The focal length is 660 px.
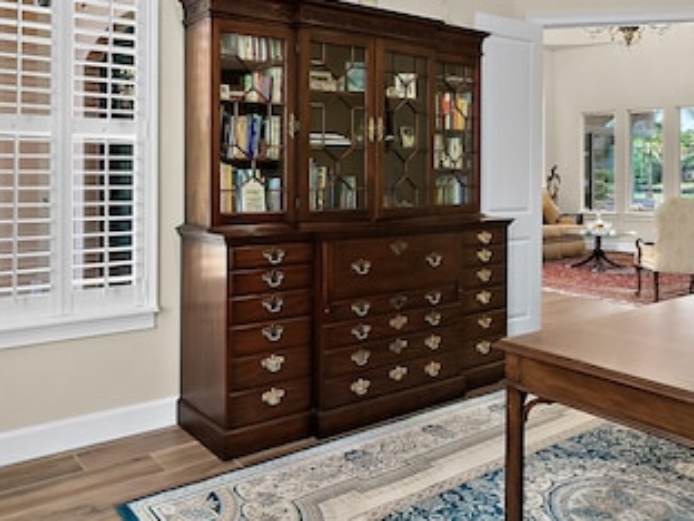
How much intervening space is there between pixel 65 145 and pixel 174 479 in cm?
155

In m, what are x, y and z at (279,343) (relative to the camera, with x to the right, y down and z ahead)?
(-0.33, 0.39, 3.19)

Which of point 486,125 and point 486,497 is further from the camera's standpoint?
point 486,125

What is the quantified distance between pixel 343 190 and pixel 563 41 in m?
8.33

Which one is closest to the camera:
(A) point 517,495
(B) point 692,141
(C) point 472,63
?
(A) point 517,495

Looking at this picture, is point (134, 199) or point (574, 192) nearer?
point (134, 199)

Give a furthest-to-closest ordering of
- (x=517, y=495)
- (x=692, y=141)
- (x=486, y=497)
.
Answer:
(x=692, y=141)
(x=486, y=497)
(x=517, y=495)

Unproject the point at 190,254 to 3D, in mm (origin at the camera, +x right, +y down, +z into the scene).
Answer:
(-789, -33, 3274)

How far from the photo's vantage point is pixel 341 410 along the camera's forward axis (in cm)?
340

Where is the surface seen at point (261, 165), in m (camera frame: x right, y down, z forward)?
(-0.44, -0.48, 3.30)

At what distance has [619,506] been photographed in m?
2.76

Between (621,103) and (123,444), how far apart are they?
9768 mm

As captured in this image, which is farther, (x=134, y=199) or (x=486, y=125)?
(x=486, y=125)

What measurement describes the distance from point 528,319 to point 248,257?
2.68 metres

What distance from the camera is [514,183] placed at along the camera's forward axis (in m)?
4.80

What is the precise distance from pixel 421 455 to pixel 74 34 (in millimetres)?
2514

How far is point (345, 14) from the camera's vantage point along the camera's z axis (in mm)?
3394

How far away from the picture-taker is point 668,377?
5.99 feet

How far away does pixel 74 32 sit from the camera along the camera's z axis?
2885 millimetres

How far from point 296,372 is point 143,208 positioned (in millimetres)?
1103

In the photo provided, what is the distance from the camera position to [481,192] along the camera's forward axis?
451 centimetres

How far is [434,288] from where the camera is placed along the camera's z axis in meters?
3.80

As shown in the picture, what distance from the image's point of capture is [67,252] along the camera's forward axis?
9.81ft
